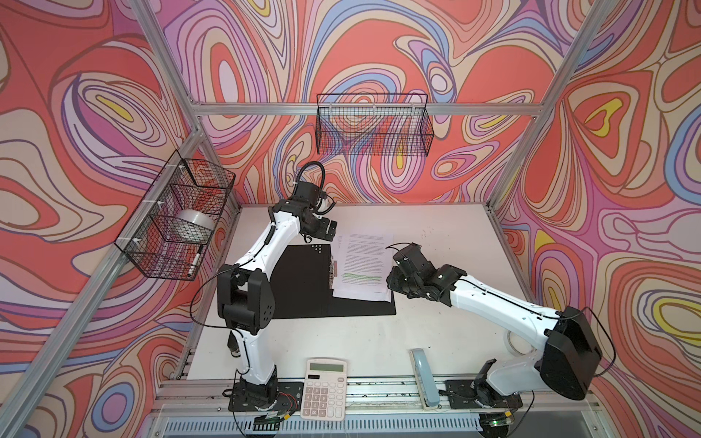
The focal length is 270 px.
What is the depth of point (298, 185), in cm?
73.1
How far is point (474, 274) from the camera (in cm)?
101.2
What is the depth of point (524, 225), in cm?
104.5
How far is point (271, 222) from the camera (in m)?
0.604
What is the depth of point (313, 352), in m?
0.925
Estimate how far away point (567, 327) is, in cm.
47.1
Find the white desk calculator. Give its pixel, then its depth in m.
(326, 379), 0.755 m
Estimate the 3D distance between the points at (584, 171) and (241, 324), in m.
0.998
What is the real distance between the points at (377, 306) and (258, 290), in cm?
52.9
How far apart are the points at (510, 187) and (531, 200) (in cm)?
15.0
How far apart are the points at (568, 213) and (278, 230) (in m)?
0.870
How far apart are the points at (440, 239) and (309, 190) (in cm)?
64.2
